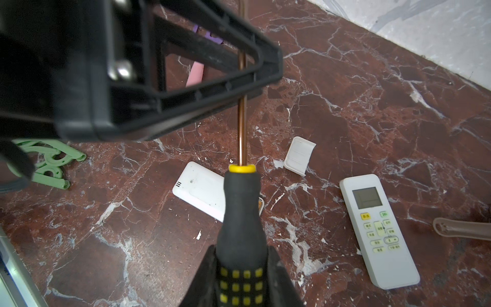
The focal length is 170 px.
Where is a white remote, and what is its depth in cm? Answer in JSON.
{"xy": [392, 271], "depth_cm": 21.5}
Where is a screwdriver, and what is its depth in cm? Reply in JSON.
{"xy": [241, 252], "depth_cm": 7.3}
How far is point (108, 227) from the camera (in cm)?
25.1
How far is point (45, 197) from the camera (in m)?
0.27
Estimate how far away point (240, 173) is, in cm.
8.3
